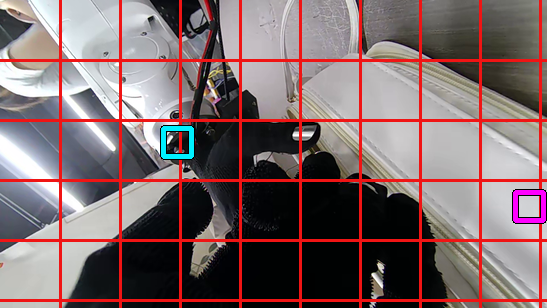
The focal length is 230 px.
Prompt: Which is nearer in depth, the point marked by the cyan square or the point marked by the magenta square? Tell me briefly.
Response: The point marked by the magenta square is closer to the camera.

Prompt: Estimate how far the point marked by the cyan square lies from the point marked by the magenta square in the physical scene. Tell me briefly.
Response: It comes to 253 mm.

